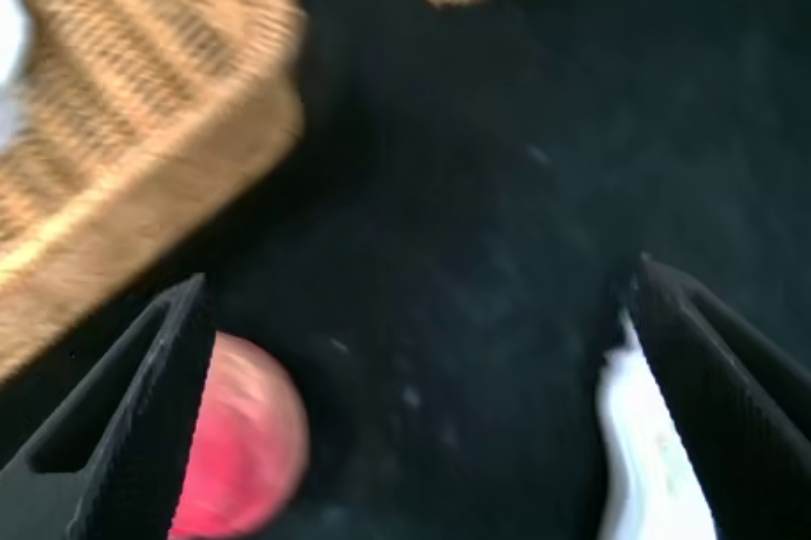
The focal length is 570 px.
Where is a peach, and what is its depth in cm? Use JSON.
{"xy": [231, 462], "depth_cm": 16.0}
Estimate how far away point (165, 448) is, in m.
0.097
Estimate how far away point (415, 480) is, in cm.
22.3
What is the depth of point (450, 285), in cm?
23.5
